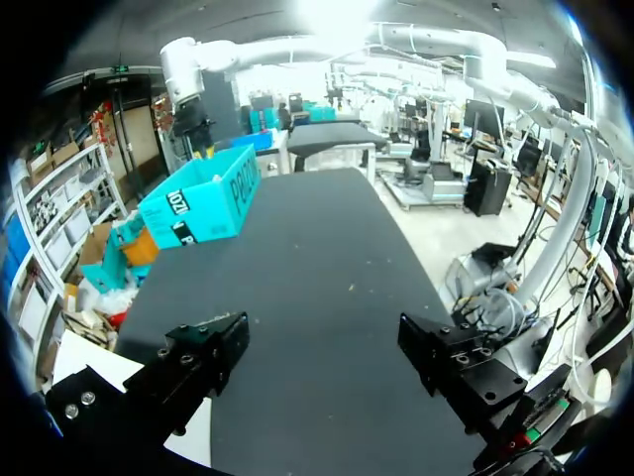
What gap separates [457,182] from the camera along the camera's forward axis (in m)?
1.696

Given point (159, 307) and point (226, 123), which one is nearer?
point (159, 307)

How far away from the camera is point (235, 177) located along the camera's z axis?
1.666 ft

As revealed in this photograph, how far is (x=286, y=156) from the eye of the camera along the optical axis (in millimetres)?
1467

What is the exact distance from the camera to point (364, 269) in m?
0.398

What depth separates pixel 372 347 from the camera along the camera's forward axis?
0.274m

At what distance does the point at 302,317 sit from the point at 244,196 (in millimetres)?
410

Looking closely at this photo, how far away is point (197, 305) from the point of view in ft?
1.137

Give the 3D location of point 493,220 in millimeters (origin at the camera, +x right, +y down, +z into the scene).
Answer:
(1826, -248, 1681)

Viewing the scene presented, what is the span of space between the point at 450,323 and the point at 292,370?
0.847 ft

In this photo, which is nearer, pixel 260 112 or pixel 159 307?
pixel 159 307

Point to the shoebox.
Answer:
(203, 203)

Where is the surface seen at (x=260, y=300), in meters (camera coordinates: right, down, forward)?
(-0.112, 0.102, 0.355)

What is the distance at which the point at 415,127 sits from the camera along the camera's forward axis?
2860 millimetres

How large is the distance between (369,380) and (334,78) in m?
1.708

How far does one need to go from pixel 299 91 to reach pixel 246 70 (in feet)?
4.567

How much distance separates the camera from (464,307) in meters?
0.887

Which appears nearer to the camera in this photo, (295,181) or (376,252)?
(376,252)
